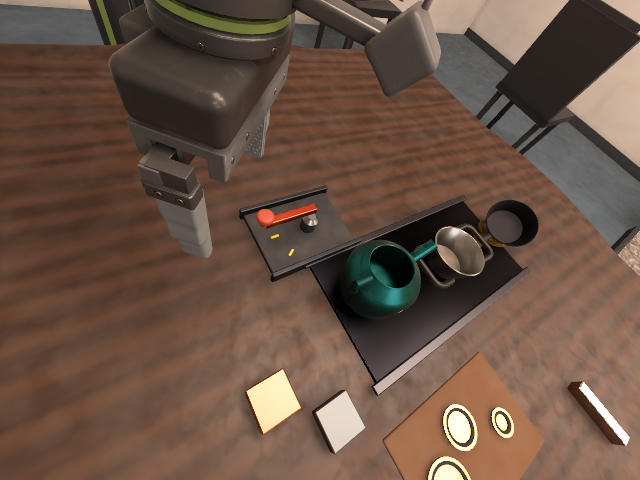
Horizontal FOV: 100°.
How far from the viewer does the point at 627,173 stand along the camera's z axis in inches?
115.24

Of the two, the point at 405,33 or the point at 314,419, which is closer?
the point at 405,33

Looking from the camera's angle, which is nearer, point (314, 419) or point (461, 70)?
point (314, 419)

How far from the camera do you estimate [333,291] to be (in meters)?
0.414

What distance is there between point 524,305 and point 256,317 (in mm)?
504

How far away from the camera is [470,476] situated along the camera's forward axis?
0.339m

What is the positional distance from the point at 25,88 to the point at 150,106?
583 millimetres

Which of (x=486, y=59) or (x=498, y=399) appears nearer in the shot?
(x=498, y=399)

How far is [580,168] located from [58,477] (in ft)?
12.640

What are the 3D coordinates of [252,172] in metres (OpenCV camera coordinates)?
(-0.125, -0.125, 0.495)

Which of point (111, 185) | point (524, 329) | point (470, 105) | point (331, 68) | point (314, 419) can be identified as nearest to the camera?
point (314, 419)

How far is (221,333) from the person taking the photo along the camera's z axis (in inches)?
13.63

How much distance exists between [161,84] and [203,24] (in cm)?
2.9

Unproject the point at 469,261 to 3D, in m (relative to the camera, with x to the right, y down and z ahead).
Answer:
(0.273, 0.039, 0.486)

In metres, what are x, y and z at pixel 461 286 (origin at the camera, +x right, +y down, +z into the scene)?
(0.259, 0.085, 0.488)

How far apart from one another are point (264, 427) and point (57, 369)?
0.756 ft

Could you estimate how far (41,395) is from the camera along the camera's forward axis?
0.272 meters

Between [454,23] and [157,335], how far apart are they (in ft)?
15.924

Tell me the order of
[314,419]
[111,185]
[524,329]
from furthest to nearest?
[524,329] → [111,185] → [314,419]

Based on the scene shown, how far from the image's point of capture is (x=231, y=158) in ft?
0.447

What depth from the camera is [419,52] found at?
105 millimetres

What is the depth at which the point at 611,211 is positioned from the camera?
239.6 cm

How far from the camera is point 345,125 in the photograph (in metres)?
0.647
